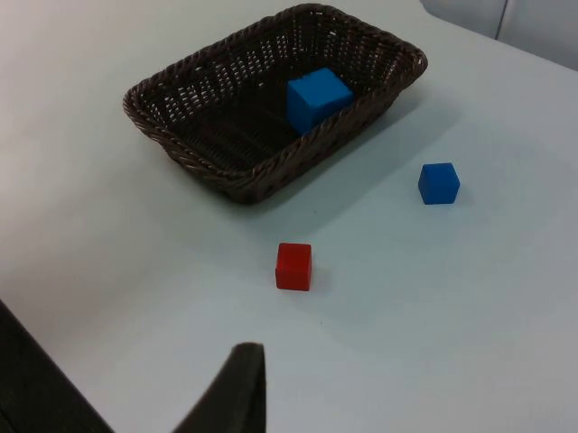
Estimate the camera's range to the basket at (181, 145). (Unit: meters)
0.509 meters
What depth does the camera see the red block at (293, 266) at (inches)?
18.2 inches
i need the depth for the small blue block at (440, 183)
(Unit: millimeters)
528 millimeters
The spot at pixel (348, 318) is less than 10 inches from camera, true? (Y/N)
N
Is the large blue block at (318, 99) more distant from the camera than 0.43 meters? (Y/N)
Y
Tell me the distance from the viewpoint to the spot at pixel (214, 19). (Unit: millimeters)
795 millimeters
